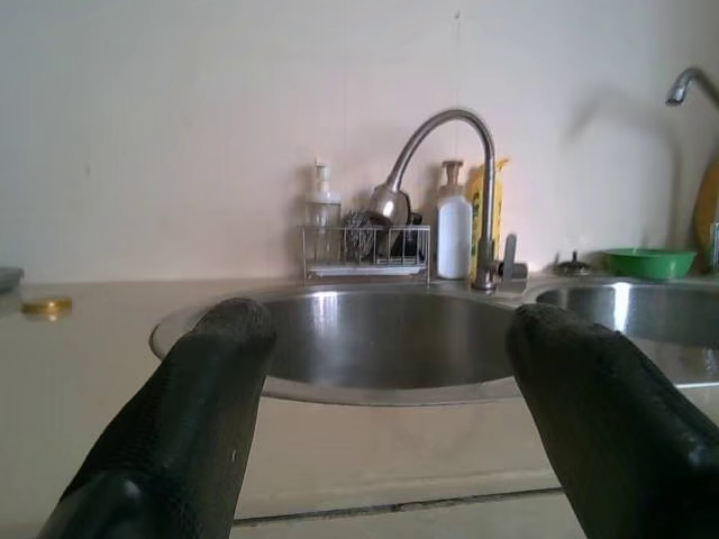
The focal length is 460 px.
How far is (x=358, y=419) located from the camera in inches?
10.43

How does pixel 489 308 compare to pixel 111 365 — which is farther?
pixel 489 308

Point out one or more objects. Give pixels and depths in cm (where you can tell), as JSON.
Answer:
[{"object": "small yellow lid", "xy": [48, 304], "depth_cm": 51.9}, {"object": "wire rack", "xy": [365, 250]}]

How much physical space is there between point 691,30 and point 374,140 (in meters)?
0.631

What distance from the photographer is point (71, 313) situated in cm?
51.4

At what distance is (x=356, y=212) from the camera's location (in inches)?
26.97

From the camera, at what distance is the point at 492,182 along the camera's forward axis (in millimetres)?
661

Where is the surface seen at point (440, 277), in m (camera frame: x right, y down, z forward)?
(0.125, 0.013, 0.735)

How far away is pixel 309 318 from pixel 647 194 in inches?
26.47

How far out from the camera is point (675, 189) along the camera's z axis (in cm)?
85.2

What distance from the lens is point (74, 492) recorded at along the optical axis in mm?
57

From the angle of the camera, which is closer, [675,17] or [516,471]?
[516,471]

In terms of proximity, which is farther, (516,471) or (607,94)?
(607,94)

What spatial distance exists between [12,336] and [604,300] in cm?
77.9

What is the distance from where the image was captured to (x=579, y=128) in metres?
0.805

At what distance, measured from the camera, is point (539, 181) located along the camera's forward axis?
799 mm

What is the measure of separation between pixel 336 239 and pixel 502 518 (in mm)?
544

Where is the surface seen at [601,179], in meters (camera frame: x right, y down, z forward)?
(0.434, -0.165, 0.823)
